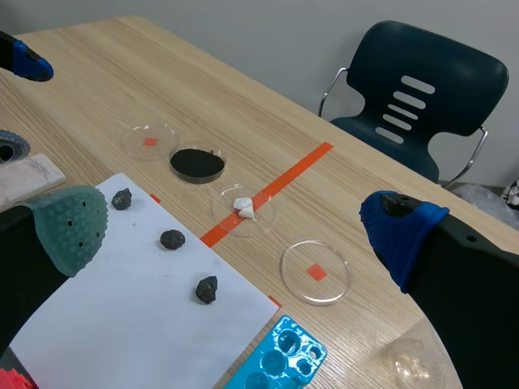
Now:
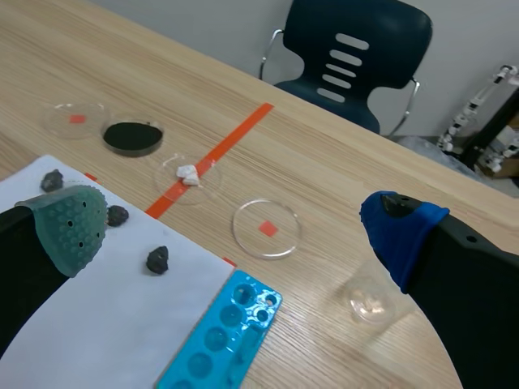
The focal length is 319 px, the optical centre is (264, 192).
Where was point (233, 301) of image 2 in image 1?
[277, 346]
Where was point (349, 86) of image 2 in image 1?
[409, 128]
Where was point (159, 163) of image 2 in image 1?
[218, 192]
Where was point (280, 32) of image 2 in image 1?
[345, 70]
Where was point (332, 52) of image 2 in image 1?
[395, 93]
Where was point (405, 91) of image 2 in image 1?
[471, 138]
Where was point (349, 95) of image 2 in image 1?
[408, 137]
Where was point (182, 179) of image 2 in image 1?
[237, 211]
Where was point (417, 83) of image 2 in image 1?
[485, 132]
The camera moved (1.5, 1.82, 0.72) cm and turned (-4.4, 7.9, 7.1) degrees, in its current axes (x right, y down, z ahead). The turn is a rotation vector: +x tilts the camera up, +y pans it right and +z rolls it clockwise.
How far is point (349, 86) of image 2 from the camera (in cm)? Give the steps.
Same point in image 1: (409, 128)
Lens distortion: small
Without the rotation = (409, 128) rotated by (4.4, -7.9, -7.1) degrees = (351, 92)
Parallax in y = 92 − 86 = 6 px, too small to triangulate
Estimated depth ≈ 116.4 cm
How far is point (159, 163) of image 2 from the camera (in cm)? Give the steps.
Same point in image 1: (218, 192)
Lens distortion: small
Without the rotation = (218, 192) rotated by (4.4, -7.9, -7.1) degrees = (171, 176)
Parallax in y = 176 − 163 = 13 px
Pixels from centre = 176 − 192 = -16 px
Depth = (focal length × move down − pixels from centre × move ahead) ÷ parallax = (319 × 1.82 − (-16) × 0.72) ÷ 13 = (580.58 − (-11.52)) ÷ 13 = 592.1 ÷ 13 = 45.5 cm
